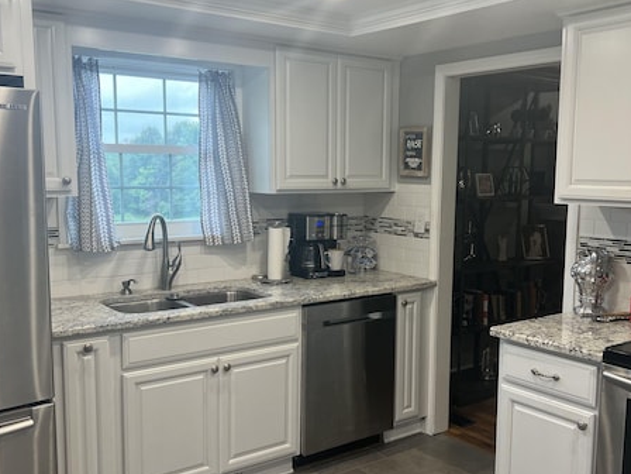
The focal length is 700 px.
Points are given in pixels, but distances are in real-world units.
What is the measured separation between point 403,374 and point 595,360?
157 centimetres

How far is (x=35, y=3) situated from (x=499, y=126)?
278 centimetres

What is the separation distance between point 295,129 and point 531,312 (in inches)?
88.1

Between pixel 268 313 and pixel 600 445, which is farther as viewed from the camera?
pixel 268 313

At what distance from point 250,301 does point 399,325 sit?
37.2 inches

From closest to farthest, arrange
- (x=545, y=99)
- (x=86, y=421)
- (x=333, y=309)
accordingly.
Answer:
(x=86, y=421)
(x=333, y=309)
(x=545, y=99)

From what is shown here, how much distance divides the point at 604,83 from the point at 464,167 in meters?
1.57

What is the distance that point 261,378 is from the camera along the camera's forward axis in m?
3.33

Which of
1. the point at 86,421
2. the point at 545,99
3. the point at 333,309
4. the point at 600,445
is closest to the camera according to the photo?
the point at 600,445

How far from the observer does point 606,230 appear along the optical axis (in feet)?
10.2

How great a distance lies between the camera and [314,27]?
3.39 meters

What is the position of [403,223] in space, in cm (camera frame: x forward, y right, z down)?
(416, 52, -8)

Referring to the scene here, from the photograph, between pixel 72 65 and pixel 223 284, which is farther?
pixel 223 284

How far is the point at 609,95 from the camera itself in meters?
2.74

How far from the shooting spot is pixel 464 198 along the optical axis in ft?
14.0

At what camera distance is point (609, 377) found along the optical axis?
2.38 metres

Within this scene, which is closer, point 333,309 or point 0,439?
point 0,439

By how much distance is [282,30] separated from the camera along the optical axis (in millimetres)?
3399

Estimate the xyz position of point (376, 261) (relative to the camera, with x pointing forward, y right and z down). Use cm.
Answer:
(430, 38, 15)

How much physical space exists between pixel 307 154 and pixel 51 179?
54.1 inches

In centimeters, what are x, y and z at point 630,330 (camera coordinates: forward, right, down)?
(276, 126, 37)

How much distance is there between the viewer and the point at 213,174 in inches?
148

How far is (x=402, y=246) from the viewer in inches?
164
